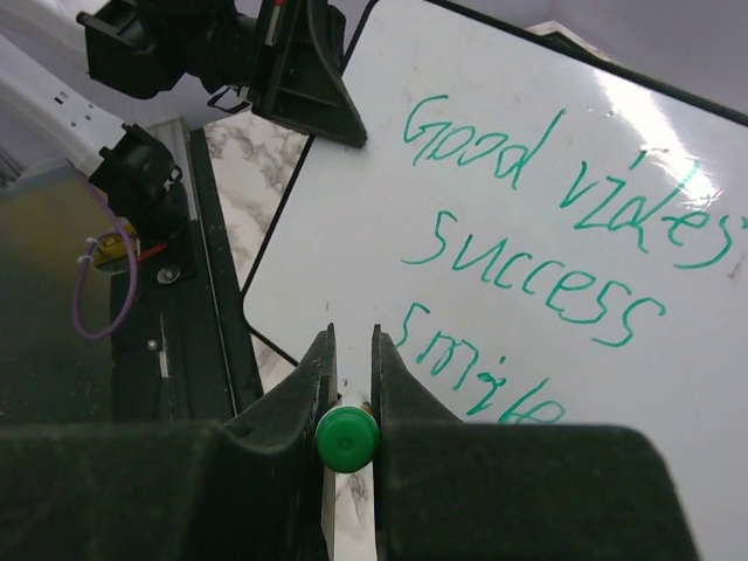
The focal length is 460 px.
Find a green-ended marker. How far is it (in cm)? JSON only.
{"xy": [346, 429], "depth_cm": 7.6}
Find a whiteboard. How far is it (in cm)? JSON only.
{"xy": [535, 219], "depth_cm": 29.5}
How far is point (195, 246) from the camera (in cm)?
62.3
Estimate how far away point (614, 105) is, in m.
0.271
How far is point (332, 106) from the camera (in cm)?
34.4
